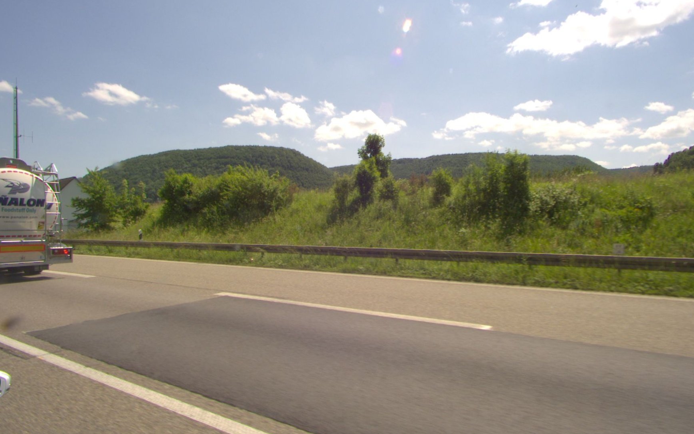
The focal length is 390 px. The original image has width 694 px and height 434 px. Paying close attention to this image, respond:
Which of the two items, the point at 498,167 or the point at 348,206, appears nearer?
the point at 498,167

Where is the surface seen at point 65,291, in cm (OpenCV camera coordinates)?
(-668, 169, 952)

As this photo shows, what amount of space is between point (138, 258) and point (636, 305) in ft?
64.5

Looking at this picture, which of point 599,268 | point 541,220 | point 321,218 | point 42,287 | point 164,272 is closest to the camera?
point 599,268

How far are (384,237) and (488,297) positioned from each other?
8.56 m

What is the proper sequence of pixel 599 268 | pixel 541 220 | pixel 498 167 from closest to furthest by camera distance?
pixel 599 268 → pixel 541 220 → pixel 498 167

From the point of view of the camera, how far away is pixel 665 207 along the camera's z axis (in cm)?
1262

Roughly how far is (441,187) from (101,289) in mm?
13557

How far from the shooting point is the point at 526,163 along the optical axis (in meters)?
15.2

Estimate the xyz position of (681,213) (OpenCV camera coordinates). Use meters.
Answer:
(10.72, -0.12, 12.30)

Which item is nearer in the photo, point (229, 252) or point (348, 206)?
point (229, 252)

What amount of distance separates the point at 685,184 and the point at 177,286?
16663 mm

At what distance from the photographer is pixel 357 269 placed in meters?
12.8

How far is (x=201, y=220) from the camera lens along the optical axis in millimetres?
25106

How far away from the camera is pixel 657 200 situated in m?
13.1

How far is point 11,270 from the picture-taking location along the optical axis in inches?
547

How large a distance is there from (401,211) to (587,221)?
7.41 meters

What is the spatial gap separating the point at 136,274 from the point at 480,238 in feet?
39.1

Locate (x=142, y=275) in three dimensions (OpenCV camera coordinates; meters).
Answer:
(-6.40, 1.75, 12.50)

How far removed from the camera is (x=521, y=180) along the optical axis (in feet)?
50.4

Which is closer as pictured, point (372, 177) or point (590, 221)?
point (590, 221)

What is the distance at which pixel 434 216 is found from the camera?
16.7m

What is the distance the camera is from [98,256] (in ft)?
65.9
